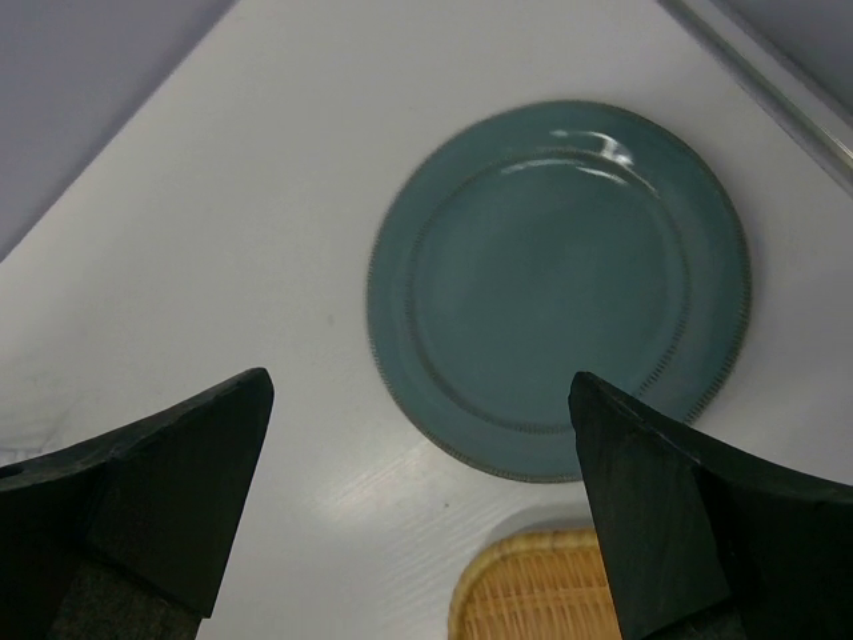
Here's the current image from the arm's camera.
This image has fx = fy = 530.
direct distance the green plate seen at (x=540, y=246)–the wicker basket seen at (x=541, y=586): 19.3 cm
